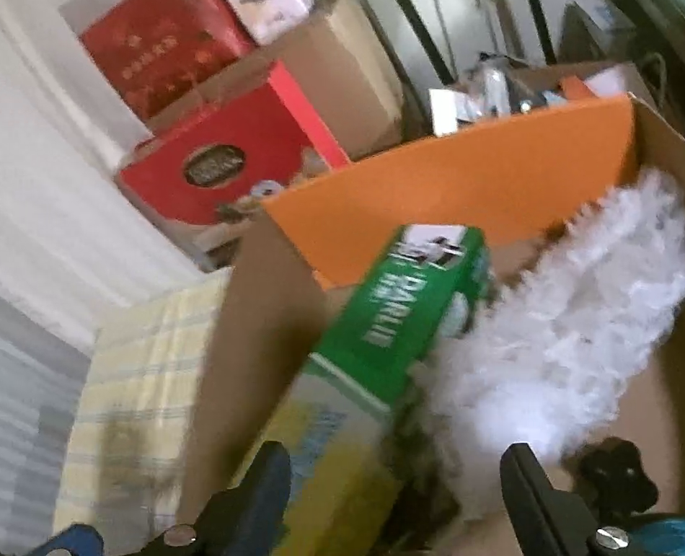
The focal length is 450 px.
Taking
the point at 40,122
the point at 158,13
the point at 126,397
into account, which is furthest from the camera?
the point at 158,13

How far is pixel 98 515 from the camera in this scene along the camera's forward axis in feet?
1.095

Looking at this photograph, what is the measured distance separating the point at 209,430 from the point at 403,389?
0.099m

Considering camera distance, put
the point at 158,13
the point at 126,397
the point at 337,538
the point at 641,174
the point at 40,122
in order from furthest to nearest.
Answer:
the point at 158,13, the point at 40,122, the point at 126,397, the point at 641,174, the point at 337,538

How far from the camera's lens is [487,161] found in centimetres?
23.6

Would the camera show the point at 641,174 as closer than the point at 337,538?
No

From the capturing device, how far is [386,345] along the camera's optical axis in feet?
0.676

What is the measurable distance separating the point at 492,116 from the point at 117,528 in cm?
64.6

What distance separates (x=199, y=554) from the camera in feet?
0.223

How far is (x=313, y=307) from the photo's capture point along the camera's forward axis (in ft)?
1.032

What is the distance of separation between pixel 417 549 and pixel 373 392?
0.077 meters

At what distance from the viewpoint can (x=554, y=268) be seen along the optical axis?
7.57 inches

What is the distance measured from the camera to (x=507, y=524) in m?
0.182

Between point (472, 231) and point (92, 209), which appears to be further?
point (92, 209)

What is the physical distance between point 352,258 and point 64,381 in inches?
19.97

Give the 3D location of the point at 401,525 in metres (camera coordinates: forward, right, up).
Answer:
(0.186, 0.026, -0.117)

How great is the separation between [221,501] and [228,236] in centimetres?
74.2

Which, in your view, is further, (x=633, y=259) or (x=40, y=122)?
(x=40, y=122)

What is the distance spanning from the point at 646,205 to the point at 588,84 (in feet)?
1.707

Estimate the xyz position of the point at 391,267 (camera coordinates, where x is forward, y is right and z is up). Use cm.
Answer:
(24.9, 2.7, 0.6)

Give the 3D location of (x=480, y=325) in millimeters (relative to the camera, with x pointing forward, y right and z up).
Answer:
(195, 63, -21)

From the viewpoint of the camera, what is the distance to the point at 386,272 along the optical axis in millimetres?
246

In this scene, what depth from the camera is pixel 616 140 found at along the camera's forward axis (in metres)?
0.205
